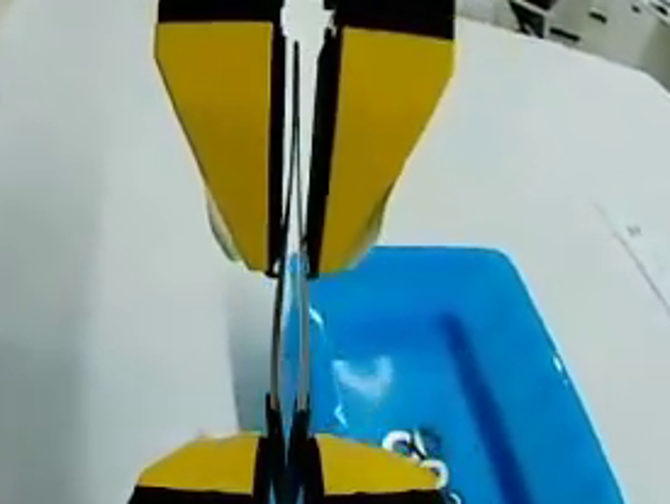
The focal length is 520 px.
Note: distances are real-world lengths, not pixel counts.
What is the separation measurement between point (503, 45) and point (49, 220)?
26.98 inches

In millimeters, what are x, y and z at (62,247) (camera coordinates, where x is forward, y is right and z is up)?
(256, -149, 0)

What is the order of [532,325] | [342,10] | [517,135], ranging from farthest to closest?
[517,135]
[532,325]
[342,10]

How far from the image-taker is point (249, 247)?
93 mm

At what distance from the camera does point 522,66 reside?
66.3 centimetres

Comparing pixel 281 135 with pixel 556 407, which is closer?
pixel 281 135

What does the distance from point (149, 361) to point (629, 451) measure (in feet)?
0.910

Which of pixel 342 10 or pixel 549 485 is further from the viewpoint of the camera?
pixel 549 485

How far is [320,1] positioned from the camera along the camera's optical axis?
62.5 centimetres

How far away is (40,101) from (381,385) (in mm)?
319

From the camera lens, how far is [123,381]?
0.712ft

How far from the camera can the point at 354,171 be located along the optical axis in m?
0.089

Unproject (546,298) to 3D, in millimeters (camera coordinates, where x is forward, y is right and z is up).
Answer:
(337, 147, -34)

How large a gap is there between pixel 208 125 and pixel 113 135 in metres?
0.290

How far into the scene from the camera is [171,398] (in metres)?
0.219

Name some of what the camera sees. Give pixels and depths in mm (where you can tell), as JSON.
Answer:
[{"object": "thin tweezers", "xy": [286, 342]}, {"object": "blue container", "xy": [464, 332], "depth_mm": 286}]

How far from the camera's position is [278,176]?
90mm

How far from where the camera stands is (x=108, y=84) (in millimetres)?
375
